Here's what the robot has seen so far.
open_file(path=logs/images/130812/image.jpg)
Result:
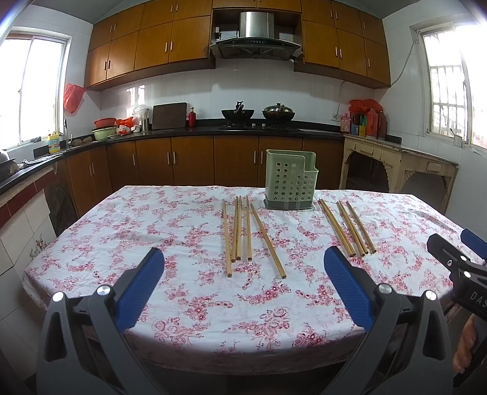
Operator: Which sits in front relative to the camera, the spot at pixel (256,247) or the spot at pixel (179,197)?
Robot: the spot at pixel (256,247)
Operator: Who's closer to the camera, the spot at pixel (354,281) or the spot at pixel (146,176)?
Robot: the spot at pixel (354,281)
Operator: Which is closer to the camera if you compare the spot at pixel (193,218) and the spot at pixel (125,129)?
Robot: the spot at pixel (193,218)
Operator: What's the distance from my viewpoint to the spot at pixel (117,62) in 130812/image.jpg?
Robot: around 137.6 cm
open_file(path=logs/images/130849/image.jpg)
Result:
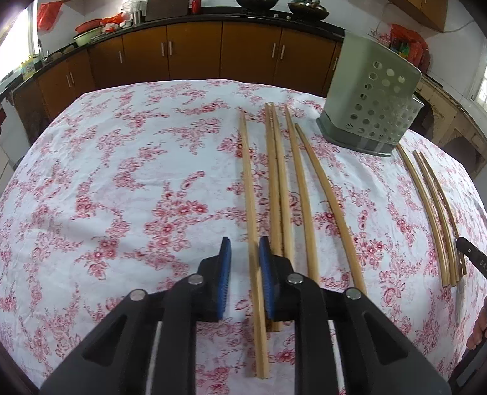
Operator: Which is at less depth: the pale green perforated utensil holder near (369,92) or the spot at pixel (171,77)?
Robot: the pale green perforated utensil holder near (369,92)
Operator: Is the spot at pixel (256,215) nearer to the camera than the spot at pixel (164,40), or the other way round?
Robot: the spot at pixel (256,215)
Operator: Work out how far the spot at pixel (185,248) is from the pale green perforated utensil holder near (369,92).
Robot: around 23.8 cm
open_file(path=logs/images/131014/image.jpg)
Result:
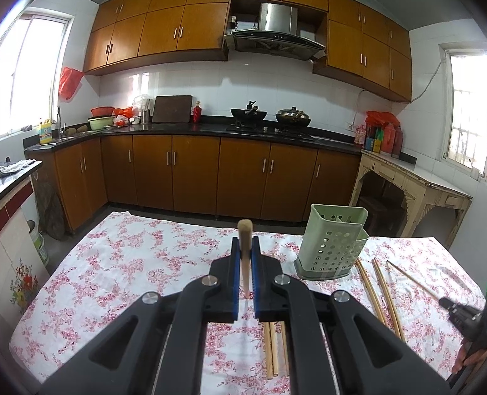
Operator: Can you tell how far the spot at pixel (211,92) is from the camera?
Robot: around 173.2 cm
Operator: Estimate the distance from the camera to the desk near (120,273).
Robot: around 29.7 cm
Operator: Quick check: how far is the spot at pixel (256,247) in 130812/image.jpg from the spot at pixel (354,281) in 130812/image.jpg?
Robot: around 27.5 cm
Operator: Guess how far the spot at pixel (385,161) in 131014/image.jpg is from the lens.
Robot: around 102.3 cm
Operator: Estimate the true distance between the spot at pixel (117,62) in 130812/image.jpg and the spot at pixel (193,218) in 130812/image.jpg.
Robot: around 221.7 cm
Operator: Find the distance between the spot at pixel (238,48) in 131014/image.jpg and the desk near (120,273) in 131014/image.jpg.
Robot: around 200.5 cm
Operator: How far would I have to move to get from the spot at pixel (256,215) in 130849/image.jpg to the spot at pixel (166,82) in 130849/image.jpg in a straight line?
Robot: around 31.4 cm
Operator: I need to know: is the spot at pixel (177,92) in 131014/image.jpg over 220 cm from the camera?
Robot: nope
